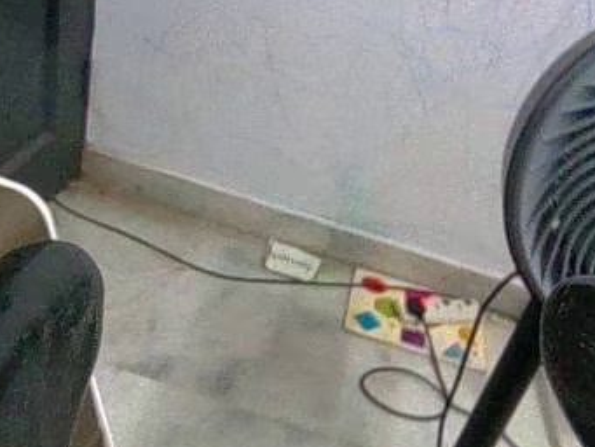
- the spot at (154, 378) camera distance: 1116 mm.
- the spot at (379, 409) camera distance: 1169 mm.
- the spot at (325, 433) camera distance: 1101 mm.
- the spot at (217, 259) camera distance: 1395 mm.
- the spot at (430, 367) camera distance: 1280 mm.
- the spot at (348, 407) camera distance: 1156 mm.
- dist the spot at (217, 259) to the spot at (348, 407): 410 mm.
